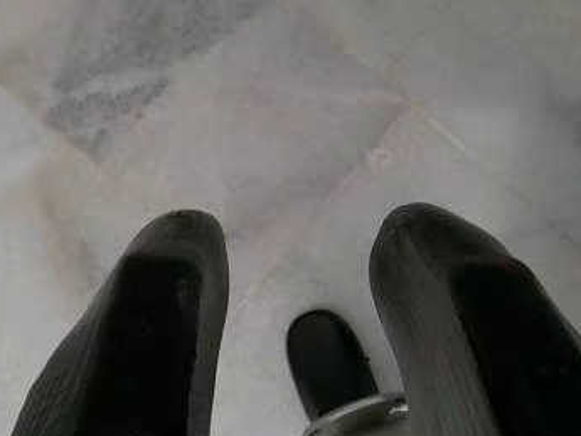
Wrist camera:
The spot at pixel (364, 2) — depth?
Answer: Approximately 68.6 cm.
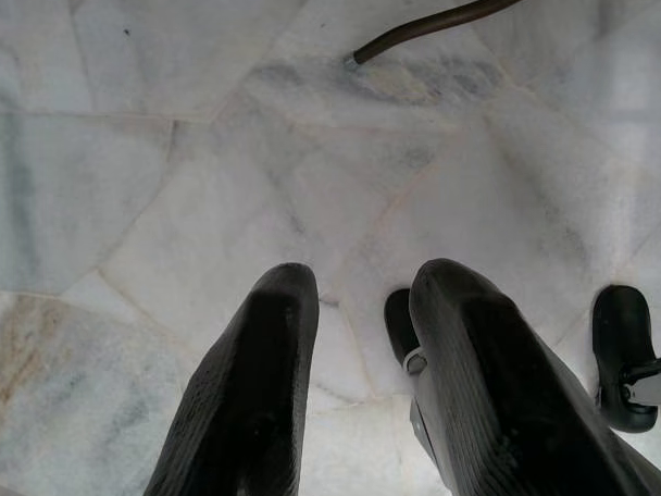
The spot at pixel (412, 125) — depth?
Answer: Approximately 68.1 cm.
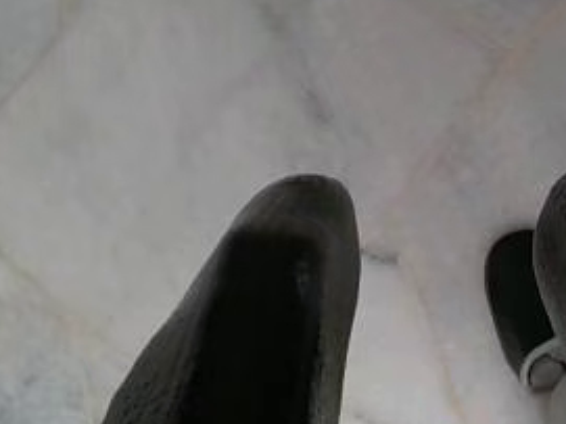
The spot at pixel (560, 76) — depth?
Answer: Approximately 64.3 cm.
